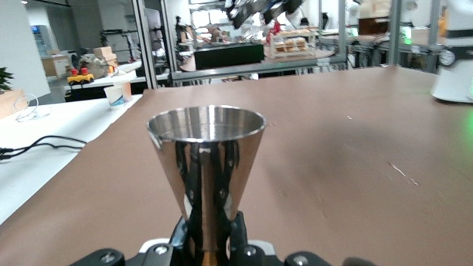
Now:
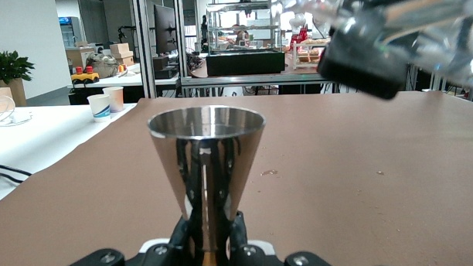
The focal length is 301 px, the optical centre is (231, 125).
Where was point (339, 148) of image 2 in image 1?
[319, 107]
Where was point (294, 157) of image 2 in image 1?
[287, 115]
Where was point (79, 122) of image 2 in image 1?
[99, 111]
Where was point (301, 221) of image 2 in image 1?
[300, 145]
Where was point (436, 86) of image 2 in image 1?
[391, 61]
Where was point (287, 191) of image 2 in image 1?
[286, 133]
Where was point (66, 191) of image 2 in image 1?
[122, 149]
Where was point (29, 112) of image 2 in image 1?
[49, 107]
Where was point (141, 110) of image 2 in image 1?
[149, 99]
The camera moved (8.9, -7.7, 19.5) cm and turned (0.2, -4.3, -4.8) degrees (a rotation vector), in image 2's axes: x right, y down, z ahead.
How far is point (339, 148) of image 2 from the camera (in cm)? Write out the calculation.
Same point in image 1: (319, 107)
Lens distortion: small
Without the rotation = (319, 107) rotated by (-0.2, 4.3, 4.8) degrees = (345, 116)
Disparity in y = 116 - 148 = -32 px
Pixels from centre = 116 - 125 = -9 px
Depth = (focal length * move down - pixels from centre * move ahead) / disparity = (301 * (-7.7) - (-9) * 19.5) / (-32) = (-2317.7 - (-175.5)) / (-32) = -2142.2 / (-32) = 66.9 cm
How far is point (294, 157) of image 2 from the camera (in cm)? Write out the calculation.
Same point in image 1: (287, 115)
Lens distortion: small
Without the rotation = (287, 115) rotated by (-0.2, 4.3, 4.8) degrees = (311, 122)
Disparity in y = 122 - 157 = -35 px
Pixels from centre = 122 - 125 = -3 px
Depth = (focal length * move down - pixels from centre * move ahead) / disparity = (301 * (-7.7) - (-3) * 19.5) / (-35) = (-2317.7 - (-58.5)) / (-35) = -2259.2 / (-35) = 64.5 cm
